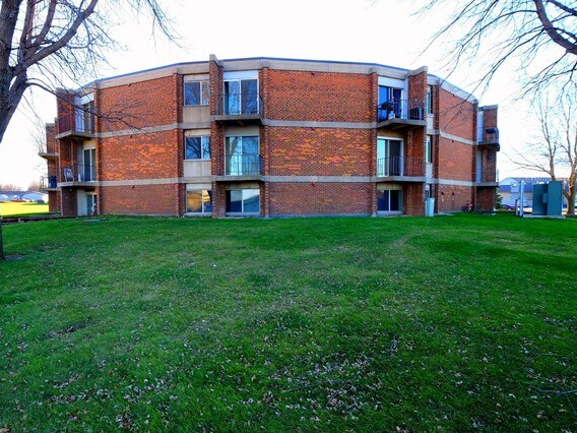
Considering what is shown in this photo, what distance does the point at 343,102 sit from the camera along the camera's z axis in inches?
710

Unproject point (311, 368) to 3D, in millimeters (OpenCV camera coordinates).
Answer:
(251, 1651, 3558)

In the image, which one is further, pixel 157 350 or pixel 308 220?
pixel 308 220

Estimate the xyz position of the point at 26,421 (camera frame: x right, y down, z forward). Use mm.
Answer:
(-2243, 1756, 2870)

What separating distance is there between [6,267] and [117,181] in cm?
1401

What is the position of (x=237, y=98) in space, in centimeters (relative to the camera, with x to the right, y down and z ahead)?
(-280, -649, 1801)

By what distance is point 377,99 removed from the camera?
723 inches

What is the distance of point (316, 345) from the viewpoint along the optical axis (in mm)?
4021

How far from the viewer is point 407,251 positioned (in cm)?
894

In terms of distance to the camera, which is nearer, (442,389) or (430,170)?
(442,389)

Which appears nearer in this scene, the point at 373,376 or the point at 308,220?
the point at 373,376

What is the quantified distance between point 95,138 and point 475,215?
24536mm

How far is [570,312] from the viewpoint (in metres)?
4.82

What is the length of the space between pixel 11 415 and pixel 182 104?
59.4ft

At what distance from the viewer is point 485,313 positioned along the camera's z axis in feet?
15.8

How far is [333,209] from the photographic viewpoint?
1825cm

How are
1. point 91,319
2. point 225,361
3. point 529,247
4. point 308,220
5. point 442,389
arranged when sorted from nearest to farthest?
1. point 442,389
2. point 225,361
3. point 91,319
4. point 529,247
5. point 308,220

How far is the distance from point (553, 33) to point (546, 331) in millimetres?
5134

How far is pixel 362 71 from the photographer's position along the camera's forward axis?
18.1m

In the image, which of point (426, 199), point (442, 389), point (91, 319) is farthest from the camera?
point (426, 199)

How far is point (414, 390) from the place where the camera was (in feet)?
10.2

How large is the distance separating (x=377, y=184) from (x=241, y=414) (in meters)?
17.3

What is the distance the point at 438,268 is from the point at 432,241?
10.3ft
